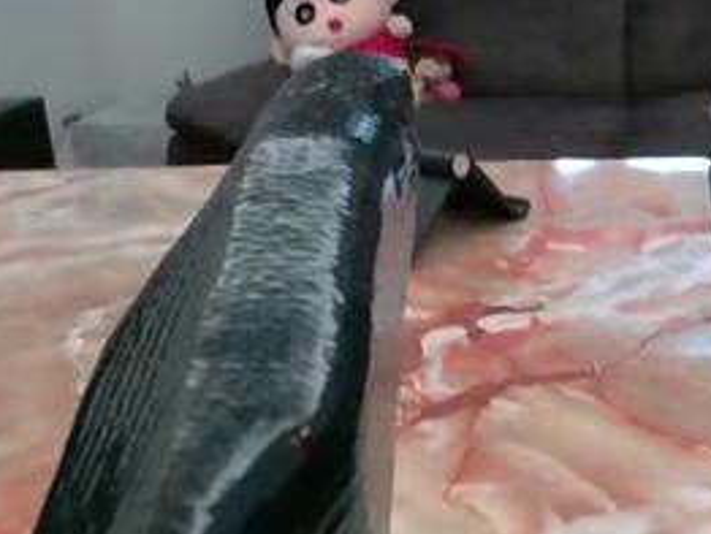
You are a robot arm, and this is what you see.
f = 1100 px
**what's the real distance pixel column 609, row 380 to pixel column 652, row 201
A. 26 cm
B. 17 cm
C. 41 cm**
A.

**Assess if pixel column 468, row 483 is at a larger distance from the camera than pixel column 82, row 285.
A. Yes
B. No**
B.

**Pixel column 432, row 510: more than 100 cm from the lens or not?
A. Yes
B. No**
B.

